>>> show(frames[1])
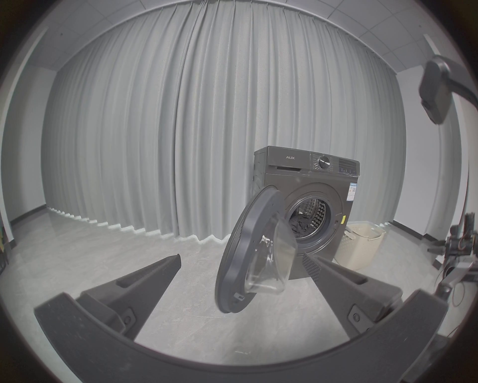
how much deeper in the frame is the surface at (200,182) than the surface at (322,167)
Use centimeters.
51.8
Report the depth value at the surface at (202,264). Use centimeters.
90.1
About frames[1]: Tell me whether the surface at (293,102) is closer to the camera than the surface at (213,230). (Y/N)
Y
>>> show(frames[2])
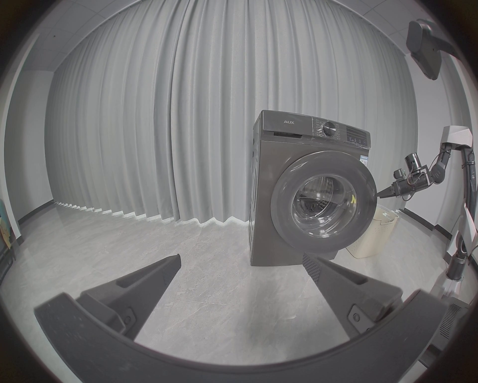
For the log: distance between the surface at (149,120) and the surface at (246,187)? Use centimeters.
103.9
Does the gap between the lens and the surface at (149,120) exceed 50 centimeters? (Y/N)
Y
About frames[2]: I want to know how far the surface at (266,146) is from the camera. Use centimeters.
49.9
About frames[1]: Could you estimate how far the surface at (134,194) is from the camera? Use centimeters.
107.6
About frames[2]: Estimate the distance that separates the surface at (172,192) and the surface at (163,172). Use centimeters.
19.6
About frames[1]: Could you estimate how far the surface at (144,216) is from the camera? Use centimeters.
110.7
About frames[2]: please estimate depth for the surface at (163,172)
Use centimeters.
104.1
